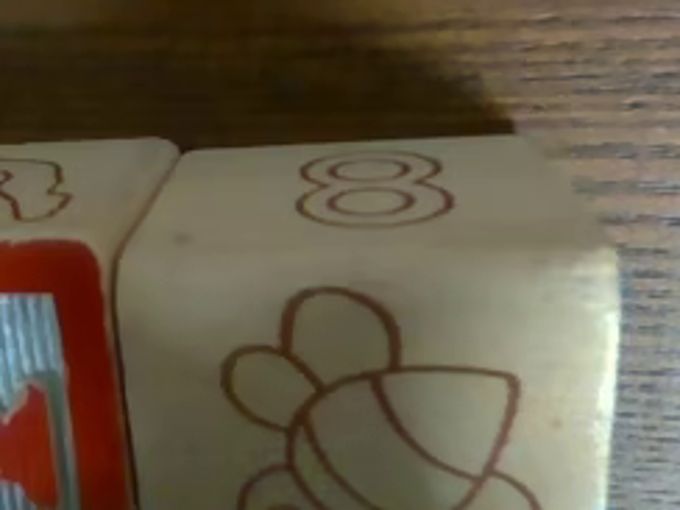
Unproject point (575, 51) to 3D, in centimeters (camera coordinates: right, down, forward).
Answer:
(2.0, -1.7, 8.2)

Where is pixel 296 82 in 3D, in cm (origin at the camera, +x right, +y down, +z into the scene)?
(-0.4, -1.6, 8.3)

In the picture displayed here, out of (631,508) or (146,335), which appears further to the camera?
(631,508)

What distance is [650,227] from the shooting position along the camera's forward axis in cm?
8.7

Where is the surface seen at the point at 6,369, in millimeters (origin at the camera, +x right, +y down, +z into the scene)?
(-22, 8, 58)

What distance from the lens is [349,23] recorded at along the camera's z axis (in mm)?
81

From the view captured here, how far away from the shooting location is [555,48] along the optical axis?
0.268 feet

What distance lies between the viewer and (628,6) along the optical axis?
3.18 inches

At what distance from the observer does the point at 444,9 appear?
0.264ft

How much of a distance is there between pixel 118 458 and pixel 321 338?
16 mm

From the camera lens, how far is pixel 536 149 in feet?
0.26

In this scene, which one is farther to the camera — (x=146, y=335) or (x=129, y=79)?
(x=129, y=79)

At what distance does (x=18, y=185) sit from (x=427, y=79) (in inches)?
1.46

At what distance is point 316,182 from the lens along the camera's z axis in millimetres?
71

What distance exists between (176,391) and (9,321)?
0.039 ft

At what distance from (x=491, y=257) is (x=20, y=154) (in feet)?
0.15

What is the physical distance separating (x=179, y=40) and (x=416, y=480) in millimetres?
44

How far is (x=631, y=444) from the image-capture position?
9.5 cm

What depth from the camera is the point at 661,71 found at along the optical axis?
82 mm
